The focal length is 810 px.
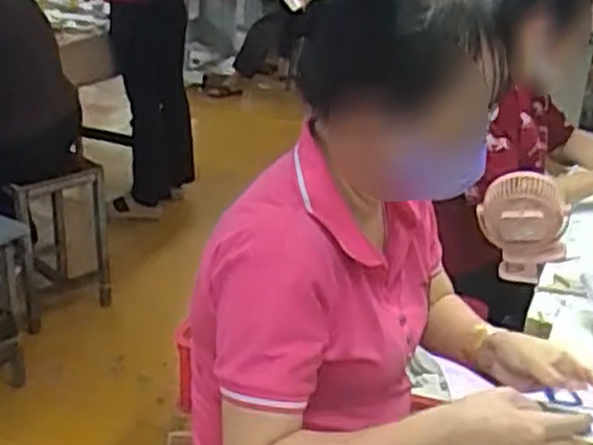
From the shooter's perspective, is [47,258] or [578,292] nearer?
[578,292]

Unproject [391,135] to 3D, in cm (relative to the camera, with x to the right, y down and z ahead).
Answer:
(9.2, -8.4, 78.3)

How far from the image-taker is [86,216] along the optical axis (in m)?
2.623

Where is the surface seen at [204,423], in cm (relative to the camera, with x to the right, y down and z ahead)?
(-10.6, 23.2, 92.9)

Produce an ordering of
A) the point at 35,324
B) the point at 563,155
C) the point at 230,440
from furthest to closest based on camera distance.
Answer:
the point at 35,324 → the point at 563,155 → the point at 230,440

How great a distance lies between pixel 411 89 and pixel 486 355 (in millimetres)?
314

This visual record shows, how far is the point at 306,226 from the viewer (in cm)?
78.4

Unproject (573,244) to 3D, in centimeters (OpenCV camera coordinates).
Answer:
(54.3, 4.3, 157.8)

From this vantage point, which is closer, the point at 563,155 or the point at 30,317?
the point at 563,155

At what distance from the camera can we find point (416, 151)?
2.594 ft

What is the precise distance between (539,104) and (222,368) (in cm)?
134.1

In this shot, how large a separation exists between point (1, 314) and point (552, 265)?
1.395 metres

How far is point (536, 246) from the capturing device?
58.20 inches

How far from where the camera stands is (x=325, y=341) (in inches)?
30.52

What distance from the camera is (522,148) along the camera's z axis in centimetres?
174.6

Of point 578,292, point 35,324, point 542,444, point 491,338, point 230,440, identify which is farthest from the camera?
point 35,324

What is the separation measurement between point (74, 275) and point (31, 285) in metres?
0.198

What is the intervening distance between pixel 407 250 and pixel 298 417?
0.245 m

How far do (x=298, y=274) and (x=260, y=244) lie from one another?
0.045 m

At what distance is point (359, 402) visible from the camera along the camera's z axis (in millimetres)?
906

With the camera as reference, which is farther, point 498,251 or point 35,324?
point 35,324

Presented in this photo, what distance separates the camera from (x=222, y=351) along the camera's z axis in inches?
32.07

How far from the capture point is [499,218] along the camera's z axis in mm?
1458
